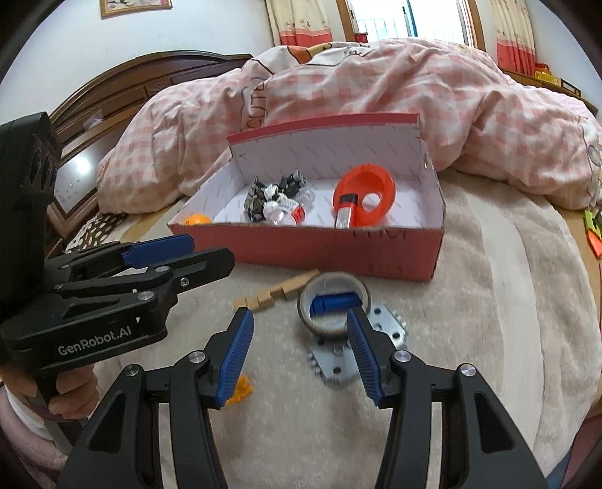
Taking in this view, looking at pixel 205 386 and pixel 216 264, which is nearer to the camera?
pixel 205 386

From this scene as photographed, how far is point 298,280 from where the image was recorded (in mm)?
184

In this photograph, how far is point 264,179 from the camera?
35.0cm

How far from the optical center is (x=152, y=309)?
0.072m

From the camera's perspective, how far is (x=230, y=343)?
0.087 metres

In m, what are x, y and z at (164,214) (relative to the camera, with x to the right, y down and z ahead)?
(-0.259, -0.072, 0.379)

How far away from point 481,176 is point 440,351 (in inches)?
11.01

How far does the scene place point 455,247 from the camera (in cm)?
18.0

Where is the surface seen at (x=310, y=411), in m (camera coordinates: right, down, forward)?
(0.006, 0.099, 0.120)

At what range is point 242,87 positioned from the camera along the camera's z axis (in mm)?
296

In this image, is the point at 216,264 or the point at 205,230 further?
the point at 205,230

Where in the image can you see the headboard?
(124,98)

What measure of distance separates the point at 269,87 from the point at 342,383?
0.372 m

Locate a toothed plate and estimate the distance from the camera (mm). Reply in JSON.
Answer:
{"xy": [337, 362], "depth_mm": 135}

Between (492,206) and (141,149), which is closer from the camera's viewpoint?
(492,206)

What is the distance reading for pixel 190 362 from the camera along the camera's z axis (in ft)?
0.233

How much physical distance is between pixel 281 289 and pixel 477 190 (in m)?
0.275

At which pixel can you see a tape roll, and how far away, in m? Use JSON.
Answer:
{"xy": [333, 301], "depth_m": 0.164}

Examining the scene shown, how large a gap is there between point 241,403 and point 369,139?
11.66 inches

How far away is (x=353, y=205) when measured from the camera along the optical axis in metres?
0.215
